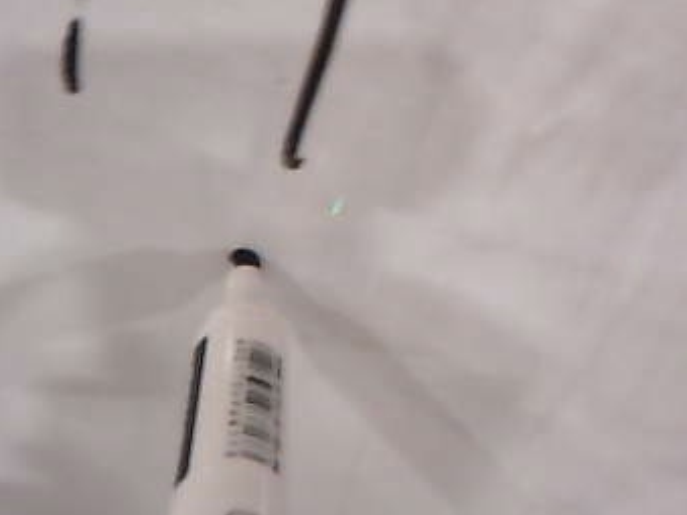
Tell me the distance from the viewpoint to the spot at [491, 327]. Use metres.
0.163 metres.

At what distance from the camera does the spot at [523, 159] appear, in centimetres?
14.4 centimetres.

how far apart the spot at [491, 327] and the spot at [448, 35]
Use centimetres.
5.4 centimetres.

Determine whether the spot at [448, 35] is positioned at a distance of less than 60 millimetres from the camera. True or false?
False.

